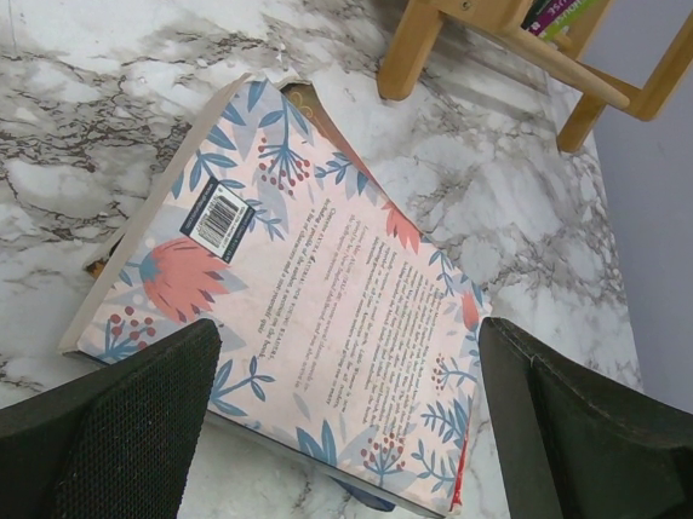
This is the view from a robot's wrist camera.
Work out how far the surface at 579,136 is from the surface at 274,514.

That's roughly 55.4 cm.

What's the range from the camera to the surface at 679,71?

Around 54.6 cm.

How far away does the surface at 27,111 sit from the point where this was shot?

Around 22.7 cm.

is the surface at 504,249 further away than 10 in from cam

yes

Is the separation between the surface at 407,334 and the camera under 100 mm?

no

